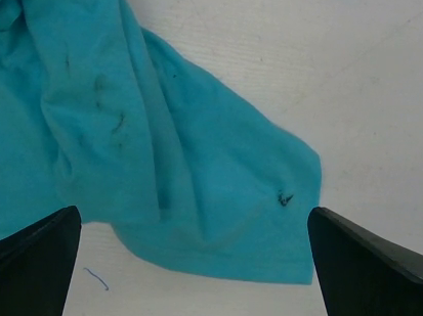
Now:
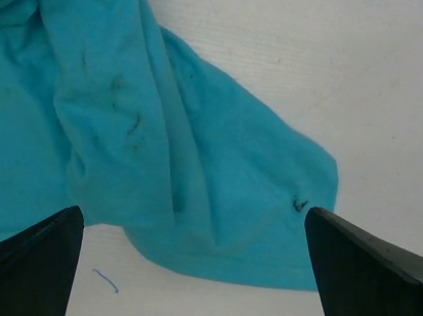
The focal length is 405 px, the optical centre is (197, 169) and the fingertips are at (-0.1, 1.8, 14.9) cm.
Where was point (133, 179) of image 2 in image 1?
[119, 177]
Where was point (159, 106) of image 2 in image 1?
[142, 105]
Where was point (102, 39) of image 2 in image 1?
[85, 41]
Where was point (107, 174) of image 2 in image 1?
[93, 172]
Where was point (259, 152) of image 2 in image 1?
[244, 149]
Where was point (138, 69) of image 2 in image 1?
[120, 68]
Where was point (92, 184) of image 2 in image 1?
[79, 183]
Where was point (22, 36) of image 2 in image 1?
[7, 41]
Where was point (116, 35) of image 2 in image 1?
[97, 36]
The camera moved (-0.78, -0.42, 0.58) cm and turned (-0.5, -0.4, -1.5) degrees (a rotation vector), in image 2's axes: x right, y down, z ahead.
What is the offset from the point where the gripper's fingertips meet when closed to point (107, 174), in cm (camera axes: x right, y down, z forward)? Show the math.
Same point in image 1: (93, 172)
Lens distortion: small
Corrected for the turn = (93, 172) rotated by (0.5, 0.4, 1.5) degrees = (96, 166)
Disparity in x = 96 − 107 = -11 px
Pixels from centre = 96 − 197 = -101 px
Depth = (focal length × move right − pixels from centre × move ahead) ÷ disparity = (405 × (-0.78) − (-101) × 0.58) ÷ (-11) = (-315.9 − (-58.58)) ÷ (-11) = -257.32 ÷ (-11) = 23.4 cm
Right of the camera = (x − centre x) × depth ÷ focal length = (107 − 197) × 23.4 ÷ 405 = -5.2 cm
Down from the camera = (y − centre y) × depth ÷ focal length = (174 − 169) × 23.4 ÷ 405 = 0.3 cm
From the fingertips = (right, down, depth) − fingertips = (-5.2, 0.3, 23.4) − (-0.1, 1.8, 14.9) = (-5.1, -1.5, 8.5) cm
If I closed now, would that point be between the fingertips? no
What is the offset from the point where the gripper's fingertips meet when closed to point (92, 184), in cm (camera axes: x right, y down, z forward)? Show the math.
Same point in image 1: (79, 183)
Lens distortion: small, but there's too little parallax to triangulate reliably
Depth by eye ≈ 23.0 cm
Right of the camera = (x − centre x) × depth ÷ focal length = (92 − 197) × 23.0 ÷ 405 = -6.0 cm
Down from the camera = (y − centre y) × depth ÷ focal length = (184 − 169) × 23.0 ÷ 405 = 0.9 cm
From the fingertips = (right, down, depth) − fingertips = (-6.0, 0.9, 23.0) − (-0.1, 1.8, 14.9) = (-5.9, -0.9, 8.1) cm
If I closed now, would that point be between the fingertips? no
